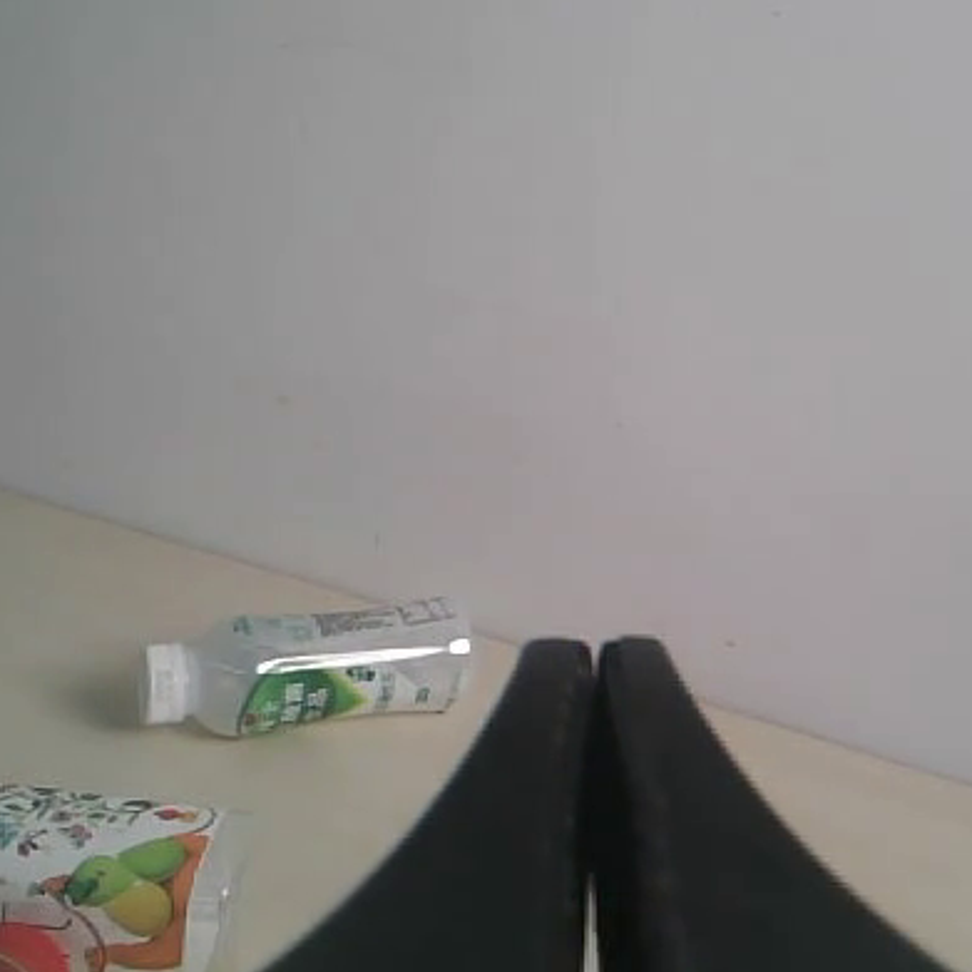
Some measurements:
5 in: is the small bottle near [262, 672] wider than that? Return JSON.
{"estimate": false}
Give me the depth of the small bottle near [262, 672]. Measure in inches. Return JSON.
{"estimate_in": 25.1}
Give me a length estimate for the small bottle near [262, 672]. Measure in inches. Return JSON.
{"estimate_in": 6.9}
So how far is the white cap near [170, 664] from the small bottle near [262, 672] in inches? Return JSON.
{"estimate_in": 1.8}
